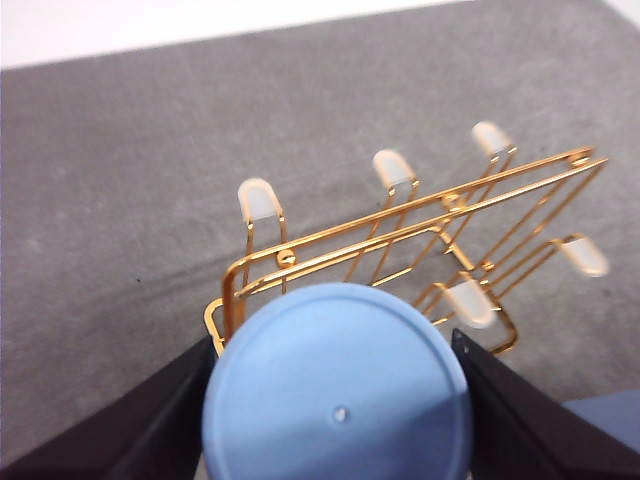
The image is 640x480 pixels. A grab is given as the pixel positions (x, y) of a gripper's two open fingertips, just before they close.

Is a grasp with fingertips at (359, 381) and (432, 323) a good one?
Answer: No

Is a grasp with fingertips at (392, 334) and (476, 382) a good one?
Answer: No

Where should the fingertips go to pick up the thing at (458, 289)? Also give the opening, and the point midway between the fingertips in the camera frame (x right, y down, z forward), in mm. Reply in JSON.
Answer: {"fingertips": [[426, 274], [481, 380]], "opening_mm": 66, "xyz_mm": [68, 48, 259]}

